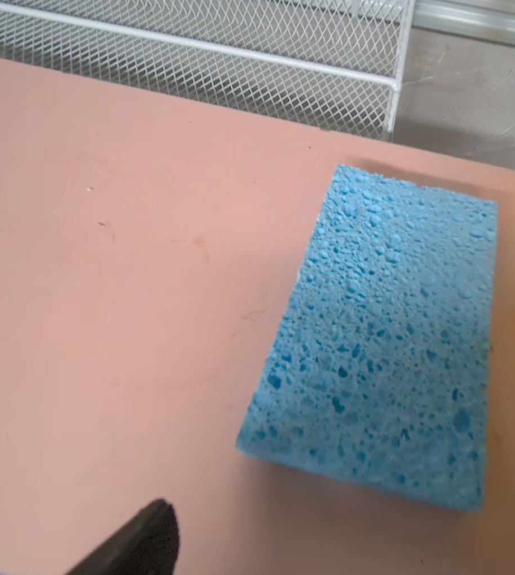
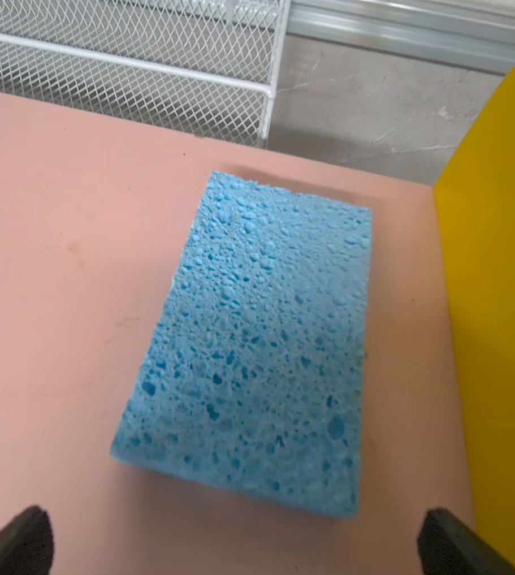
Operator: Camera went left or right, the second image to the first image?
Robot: Left.
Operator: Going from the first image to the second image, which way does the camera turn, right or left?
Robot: Right.
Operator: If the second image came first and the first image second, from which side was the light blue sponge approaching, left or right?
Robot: Left.
